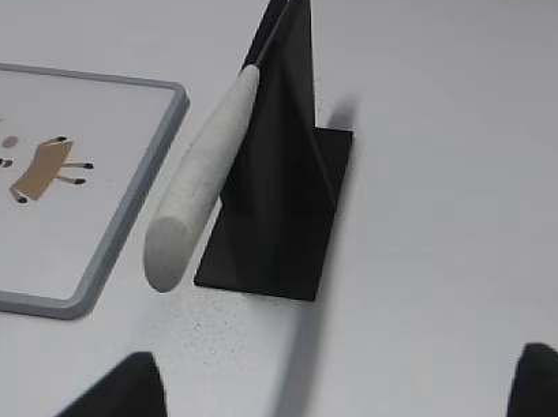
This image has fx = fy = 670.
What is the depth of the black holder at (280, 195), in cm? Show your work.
True span ≈ 17.1 cm
Edge pixels: (254, 292), (312, 46)
Span in the image = √((312 − 254)² + (292 − 46)²) = 253 px
Depth = focal length × true span ÷ span in the image = 670 × 17.1 ÷ 253 = 45.3 cm
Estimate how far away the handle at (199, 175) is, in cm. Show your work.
True span ≈ 1.9 cm
Edge pixels: (179, 166), (222, 185)
Span in the image = √((222 − 179)² + (185 − 166)²) = 47 px
Depth = focal length × true span ÷ span in the image = 670 × 1.9 ÷ 47 = 27.1 cm
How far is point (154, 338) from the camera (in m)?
0.401
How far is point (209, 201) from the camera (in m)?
0.280
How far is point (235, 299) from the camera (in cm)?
41.9
